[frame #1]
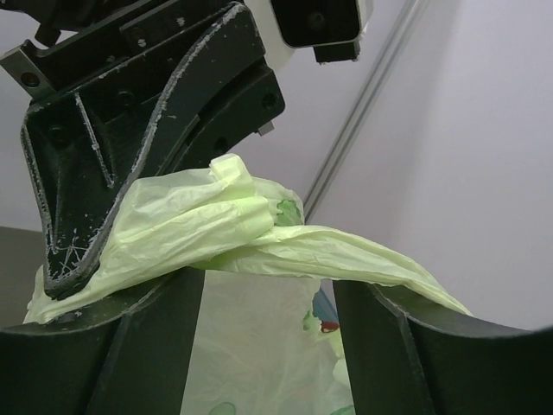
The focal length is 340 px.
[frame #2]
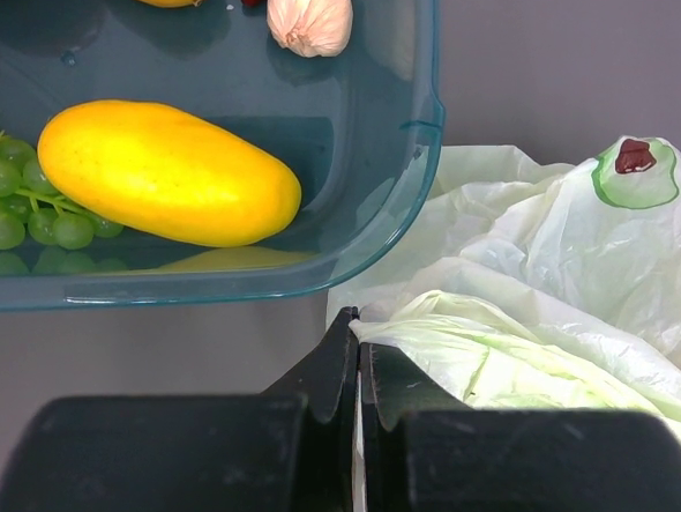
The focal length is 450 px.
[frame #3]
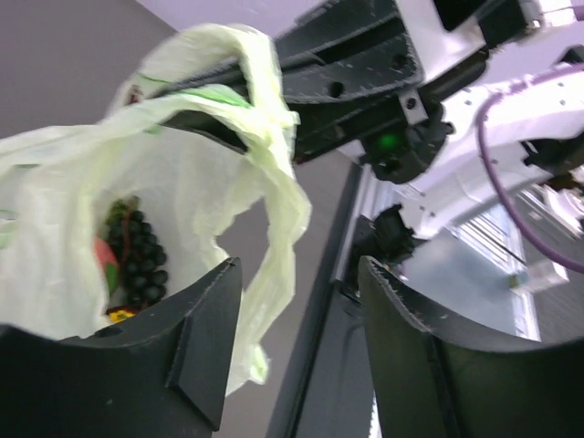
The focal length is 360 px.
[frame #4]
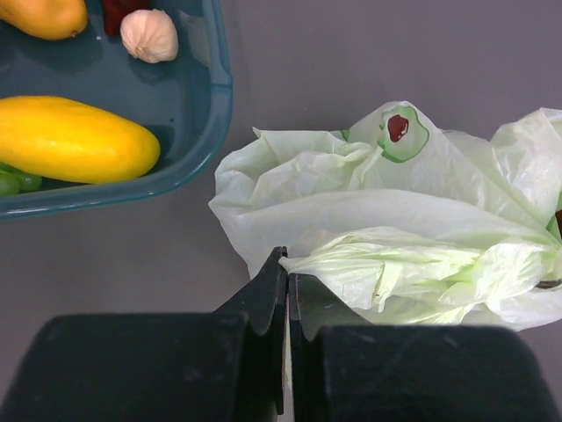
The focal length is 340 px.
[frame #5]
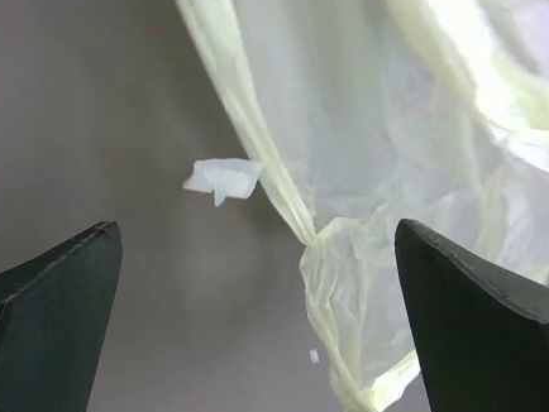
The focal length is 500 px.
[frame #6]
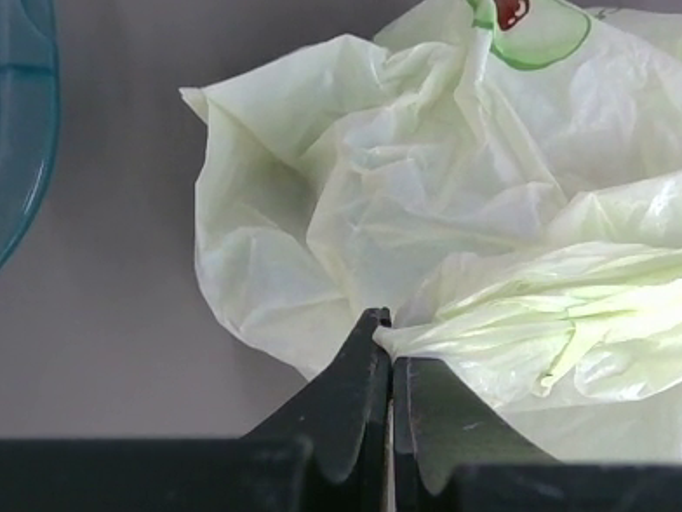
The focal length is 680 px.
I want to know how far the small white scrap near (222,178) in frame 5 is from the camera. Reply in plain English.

Roughly 26.0 cm from the viewpoint.

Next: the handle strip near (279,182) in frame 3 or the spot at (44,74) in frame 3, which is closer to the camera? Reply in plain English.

That's the handle strip near (279,182) in frame 3.

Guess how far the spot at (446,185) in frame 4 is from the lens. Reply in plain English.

I'd estimate 19.7 cm.

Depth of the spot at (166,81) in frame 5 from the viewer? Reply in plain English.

Somewhere near 24.8 cm.

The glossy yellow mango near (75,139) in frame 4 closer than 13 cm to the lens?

Nope

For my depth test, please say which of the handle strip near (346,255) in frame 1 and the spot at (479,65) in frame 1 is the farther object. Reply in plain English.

The spot at (479,65) in frame 1.

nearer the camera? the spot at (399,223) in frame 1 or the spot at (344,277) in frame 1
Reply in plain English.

The spot at (344,277) in frame 1.

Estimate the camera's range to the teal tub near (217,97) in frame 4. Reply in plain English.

Maybe 25.3 cm.

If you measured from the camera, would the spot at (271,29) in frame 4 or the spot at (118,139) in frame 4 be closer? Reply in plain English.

The spot at (118,139) in frame 4, by the look of it.

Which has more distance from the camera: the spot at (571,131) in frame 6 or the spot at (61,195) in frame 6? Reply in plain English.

The spot at (61,195) in frame 6 is the farther one.

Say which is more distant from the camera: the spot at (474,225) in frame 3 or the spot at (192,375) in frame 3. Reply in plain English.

The spot at (474,225) in frame 3.

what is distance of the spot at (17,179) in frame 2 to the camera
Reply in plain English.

22.3 cm from the camera.

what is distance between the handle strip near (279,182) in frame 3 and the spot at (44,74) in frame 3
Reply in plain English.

About 57.1 cm, straight-line.

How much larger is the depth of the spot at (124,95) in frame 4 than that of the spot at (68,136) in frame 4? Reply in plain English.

By about 6.9 cm.

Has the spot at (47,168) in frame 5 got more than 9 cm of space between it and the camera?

Yep

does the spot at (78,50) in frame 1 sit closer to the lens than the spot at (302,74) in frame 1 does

Yep

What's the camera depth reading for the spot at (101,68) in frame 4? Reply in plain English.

Roughly 30.7 cm from the viewpoint.

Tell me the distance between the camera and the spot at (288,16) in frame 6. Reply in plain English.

31.9 cm or so.

